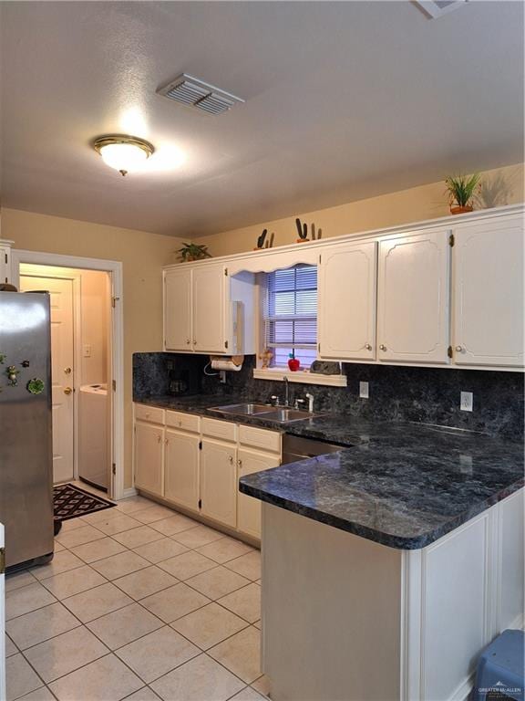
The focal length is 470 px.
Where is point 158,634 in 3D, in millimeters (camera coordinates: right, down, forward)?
(-522, 1421, 2371)

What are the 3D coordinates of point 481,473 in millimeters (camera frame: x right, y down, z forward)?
(922, 516, 1993)

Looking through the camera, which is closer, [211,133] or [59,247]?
[211,133]

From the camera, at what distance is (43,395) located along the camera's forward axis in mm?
3107

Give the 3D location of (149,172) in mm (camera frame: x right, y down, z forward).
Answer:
(-668, -1044, 2791)

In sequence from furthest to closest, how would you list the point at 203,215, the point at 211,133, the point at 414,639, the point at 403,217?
the point at 203,215 → the point at 403,217 → the point at 211,133 → the point at 414,639

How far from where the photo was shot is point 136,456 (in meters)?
4.39

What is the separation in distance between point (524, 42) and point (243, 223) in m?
2.72

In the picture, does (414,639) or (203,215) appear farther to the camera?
(203,215)

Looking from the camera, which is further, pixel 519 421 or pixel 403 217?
pixel 403 217

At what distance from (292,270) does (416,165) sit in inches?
55.9

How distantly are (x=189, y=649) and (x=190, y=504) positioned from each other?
155 cm

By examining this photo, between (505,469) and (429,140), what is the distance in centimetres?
158

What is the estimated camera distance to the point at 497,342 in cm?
240

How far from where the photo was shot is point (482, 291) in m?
2.44

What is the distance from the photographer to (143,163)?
2.61 meters

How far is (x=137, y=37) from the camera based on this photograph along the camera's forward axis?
154cm

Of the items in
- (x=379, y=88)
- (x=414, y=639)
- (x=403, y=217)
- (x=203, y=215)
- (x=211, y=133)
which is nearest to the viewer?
(x=414, y=639)

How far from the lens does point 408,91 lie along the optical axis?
1.86 meters

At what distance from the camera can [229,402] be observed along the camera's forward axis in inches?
159

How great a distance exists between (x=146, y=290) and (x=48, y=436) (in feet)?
5.82

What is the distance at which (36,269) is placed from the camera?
4711 millimetres

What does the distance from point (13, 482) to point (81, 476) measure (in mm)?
2067
